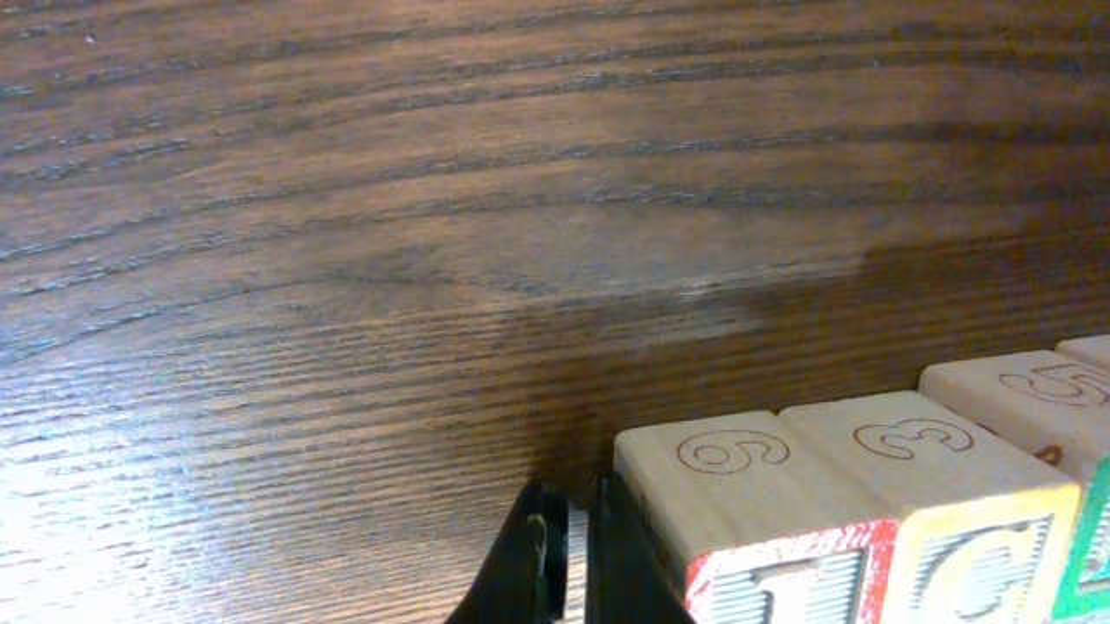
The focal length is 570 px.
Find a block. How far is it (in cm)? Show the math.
Position in the image: (772, 531)
Opposite edges: (646, 518), (887, 518)
Size in pixels = 887 − 646 = 241 px
True size ≈ 3.2 cm
Depth = focal length × true size ÷ size in pixels = 570 × 3.2 ÷ 241 = 7.6 cm
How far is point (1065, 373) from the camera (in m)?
0.099
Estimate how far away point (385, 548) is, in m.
0.094
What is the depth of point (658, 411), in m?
0.097
